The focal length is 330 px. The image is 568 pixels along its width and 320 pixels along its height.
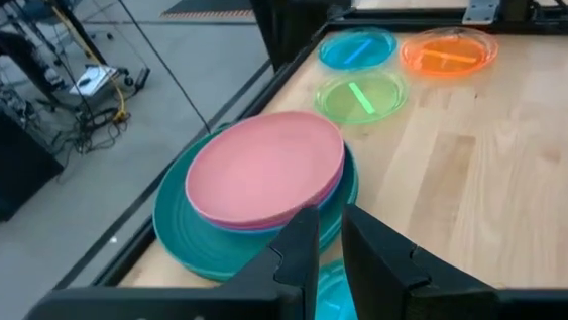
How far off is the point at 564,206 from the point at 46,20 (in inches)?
159.19

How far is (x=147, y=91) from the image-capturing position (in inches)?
116.07

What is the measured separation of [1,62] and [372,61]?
12.286 feet

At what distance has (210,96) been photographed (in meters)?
2.611

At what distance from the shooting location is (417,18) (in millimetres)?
708

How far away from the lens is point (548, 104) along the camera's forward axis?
0.448 meters

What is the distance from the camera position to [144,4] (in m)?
4.826

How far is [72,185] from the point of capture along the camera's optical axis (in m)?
2.248

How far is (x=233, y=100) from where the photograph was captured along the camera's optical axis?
2.477 meters

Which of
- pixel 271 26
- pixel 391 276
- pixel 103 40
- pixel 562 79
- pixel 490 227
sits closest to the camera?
pixel 391 276

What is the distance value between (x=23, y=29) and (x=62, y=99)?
98.6 cm

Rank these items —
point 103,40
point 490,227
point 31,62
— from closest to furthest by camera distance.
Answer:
point 490,227 → point 31,62 → point 103,40

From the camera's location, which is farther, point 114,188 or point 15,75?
point 15,75

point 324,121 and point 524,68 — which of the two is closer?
point 324,121

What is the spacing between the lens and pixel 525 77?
1.641 feet

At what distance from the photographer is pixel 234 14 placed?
12.235ft

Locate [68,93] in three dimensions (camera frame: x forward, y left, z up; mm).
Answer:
(2981, 1921, 592)

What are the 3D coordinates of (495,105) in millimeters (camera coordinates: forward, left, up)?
(473, -316, 81)

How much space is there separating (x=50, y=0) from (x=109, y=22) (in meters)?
1.945

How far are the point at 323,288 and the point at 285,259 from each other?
0.304 m

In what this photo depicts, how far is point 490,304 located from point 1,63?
4.106 metres

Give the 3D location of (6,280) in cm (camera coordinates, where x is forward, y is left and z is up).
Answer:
(178.5, 148.5, -64.4)

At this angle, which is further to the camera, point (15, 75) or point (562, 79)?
point (15, 75)
